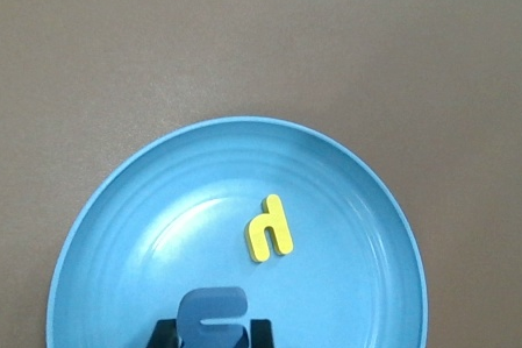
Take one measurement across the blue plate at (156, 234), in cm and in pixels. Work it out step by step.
Physical span ≈ 18.8 cm
Opposite edges: (60, 256), (420, 258)
Span in pixels = √((420 - 60)² + (258 - 256)²) = 360 px
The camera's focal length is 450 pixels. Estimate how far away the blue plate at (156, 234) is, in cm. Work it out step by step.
Distance = focal length × physical span / span in pixels = 450 × 18.8 / 360 = 23.5 cm
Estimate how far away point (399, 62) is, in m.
0.298
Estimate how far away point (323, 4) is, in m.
0.288
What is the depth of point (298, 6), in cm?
28.2
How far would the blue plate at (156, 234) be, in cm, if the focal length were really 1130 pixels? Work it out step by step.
Distance = focal length × physical span / span in pixels = 1130 × 18.8 / 360 = 59.0 cm
